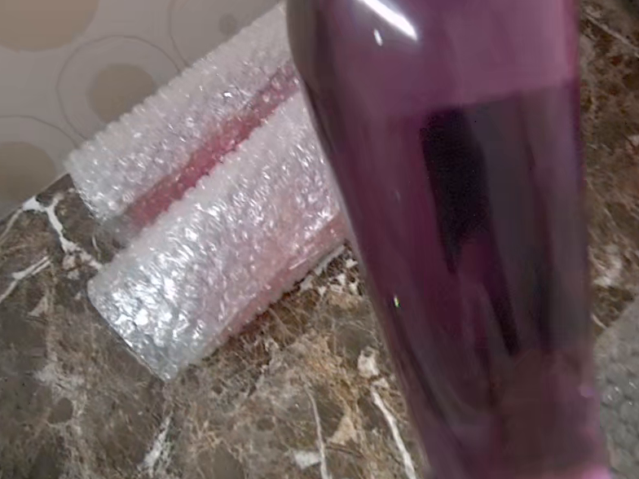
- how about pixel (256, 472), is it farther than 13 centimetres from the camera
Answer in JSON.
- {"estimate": true}
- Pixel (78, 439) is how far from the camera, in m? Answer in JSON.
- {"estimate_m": 0.355}
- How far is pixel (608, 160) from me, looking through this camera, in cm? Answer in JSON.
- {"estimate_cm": 30.2}
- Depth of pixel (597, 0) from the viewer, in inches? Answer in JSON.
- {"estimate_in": 14.5}
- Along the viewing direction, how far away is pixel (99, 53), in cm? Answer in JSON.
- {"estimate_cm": 52.5}
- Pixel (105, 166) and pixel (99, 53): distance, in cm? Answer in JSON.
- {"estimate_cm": 18.4}
